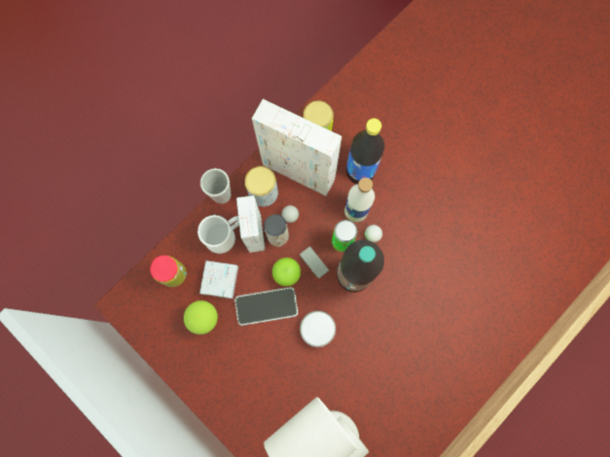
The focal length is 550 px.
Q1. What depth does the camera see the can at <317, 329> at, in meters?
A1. Approx. 1.32 m

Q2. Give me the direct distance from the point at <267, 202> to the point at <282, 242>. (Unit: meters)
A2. Approx. 0.11 m

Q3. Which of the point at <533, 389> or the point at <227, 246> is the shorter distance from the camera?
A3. The point at <227, 246>

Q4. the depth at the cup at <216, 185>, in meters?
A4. Approx. 1.42 m

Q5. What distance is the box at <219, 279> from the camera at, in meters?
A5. Approx. 1.36 m

